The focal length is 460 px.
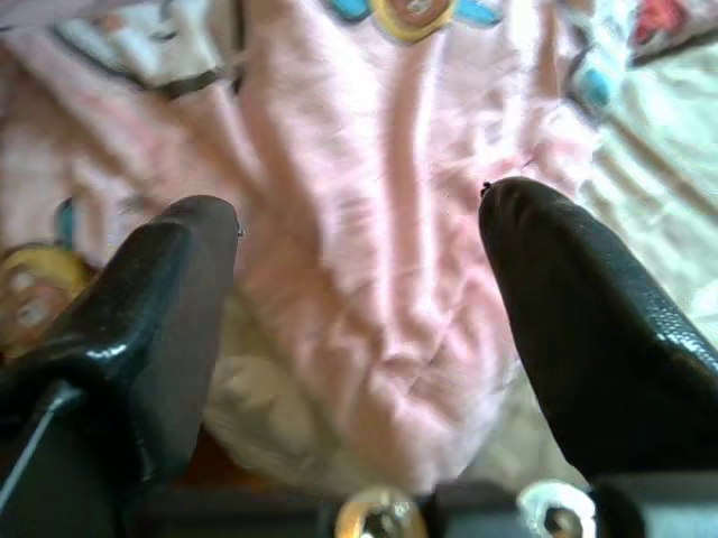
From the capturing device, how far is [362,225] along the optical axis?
263 millimetres

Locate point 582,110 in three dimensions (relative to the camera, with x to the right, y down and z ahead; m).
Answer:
(0.168, -0.114, 0.328)

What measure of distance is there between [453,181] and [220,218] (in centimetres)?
22.3

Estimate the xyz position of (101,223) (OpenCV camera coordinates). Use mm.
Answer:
(-154, -25, 273)

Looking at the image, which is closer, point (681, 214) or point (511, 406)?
point (511, 406)

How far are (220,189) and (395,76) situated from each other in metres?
0.140

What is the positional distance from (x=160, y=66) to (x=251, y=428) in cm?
24.9

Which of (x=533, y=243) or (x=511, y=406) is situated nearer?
(x=533, y=243)

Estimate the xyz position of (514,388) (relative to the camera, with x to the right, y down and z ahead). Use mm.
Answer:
(86, 67, 241)

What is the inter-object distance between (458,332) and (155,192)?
19.9cm

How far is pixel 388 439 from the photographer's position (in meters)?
0.229

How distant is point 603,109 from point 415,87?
0.150 metres

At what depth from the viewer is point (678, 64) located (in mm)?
385

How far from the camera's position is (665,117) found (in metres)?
0.353

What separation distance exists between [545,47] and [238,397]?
0.334 metres

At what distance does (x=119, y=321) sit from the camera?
56 millimetres

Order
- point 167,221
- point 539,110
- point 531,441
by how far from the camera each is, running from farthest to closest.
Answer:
point 539,110
point 531,441
point 167,221

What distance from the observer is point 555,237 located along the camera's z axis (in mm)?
70

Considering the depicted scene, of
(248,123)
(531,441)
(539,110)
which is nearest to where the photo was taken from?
(531,441)

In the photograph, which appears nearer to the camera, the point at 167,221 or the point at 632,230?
the point at 167,221

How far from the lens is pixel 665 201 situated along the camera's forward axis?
31.3 centimetres

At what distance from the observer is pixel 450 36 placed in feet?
1.044

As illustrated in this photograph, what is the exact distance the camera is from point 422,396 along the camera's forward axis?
23.0cm
